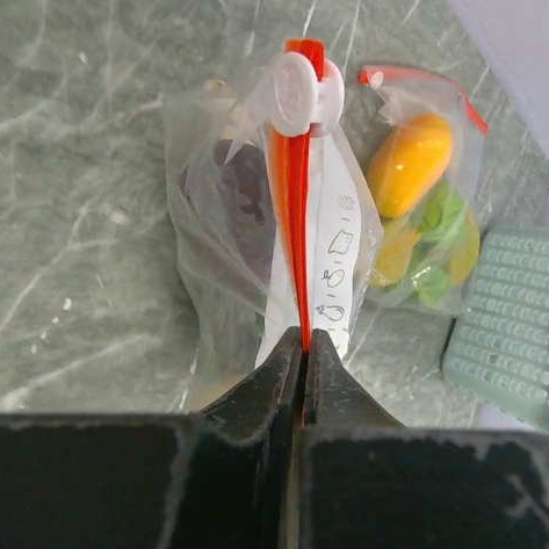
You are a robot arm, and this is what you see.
How wide is the white slider where the fingers would close on it? Answer in inches. Tell me briefly.
Answer: 0.8 inches wide.
So which is further, the pale teal perforated basket or the white slider? Answer in a sentence.
Answer: The farther one is the pale teal perforated basket.
In the actual world, the pale teal perforated basket seen at (x=532, y=341) is how far from the white slider seen at (x=304, y=103)? Answer in inches. Tell me briefly.
Answer: 20.0 inches
